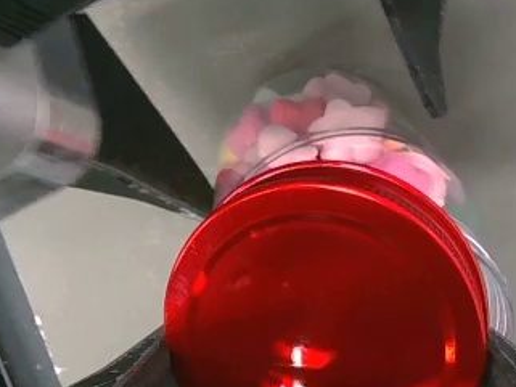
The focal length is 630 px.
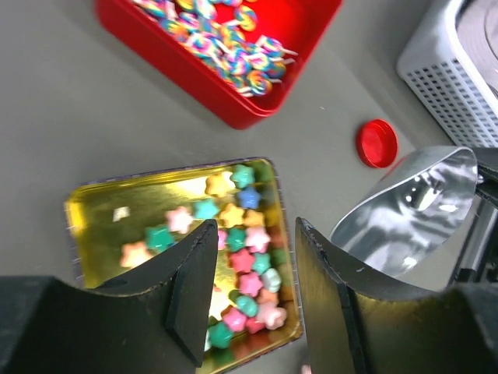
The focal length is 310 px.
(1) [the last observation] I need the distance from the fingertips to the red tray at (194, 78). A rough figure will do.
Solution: 176 millimetres
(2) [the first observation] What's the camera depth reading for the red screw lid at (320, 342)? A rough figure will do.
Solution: 119 millimetres
